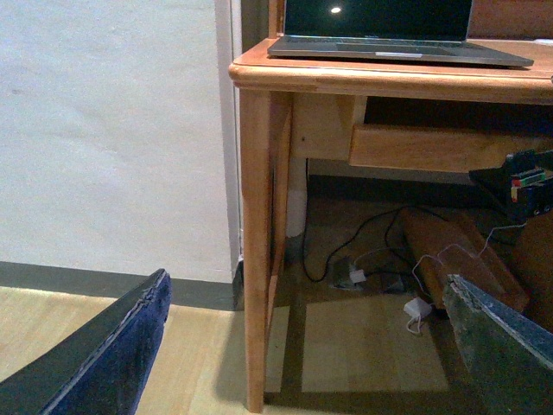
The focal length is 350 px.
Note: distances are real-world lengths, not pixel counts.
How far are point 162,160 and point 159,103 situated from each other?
125 millimetres

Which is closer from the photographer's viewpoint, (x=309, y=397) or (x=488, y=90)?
(x=488, y=90)

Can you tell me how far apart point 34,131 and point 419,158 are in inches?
30.75

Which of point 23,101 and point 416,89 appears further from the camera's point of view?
point 23,101

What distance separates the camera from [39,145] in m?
0.758

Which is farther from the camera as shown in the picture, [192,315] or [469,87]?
[192,315]

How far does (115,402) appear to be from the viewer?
7.5 cm

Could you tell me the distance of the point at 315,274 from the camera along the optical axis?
1108 mm

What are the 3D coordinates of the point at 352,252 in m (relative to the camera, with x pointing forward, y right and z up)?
(1.212, 0.269, -0.139)

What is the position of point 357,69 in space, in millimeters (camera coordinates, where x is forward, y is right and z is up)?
(359, 85, 149)

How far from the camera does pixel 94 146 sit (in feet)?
2.463

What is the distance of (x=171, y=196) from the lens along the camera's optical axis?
80.6 cm

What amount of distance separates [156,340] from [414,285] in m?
1.107

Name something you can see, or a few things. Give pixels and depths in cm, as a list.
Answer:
- desk leg [257, 242]: 51.5 cm
- white plug [417, 309]: 97.9 cm

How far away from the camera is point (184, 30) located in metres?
0.626

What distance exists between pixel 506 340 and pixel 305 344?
0.872 metres

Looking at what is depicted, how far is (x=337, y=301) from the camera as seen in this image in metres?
1.015

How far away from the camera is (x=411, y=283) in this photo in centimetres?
108.5
